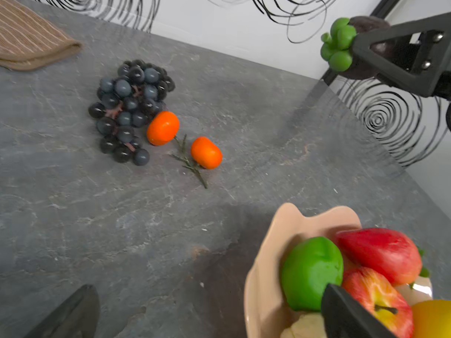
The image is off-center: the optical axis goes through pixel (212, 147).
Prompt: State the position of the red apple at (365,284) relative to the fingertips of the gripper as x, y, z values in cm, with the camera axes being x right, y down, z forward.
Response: (13.8, 5.9, 12.7)

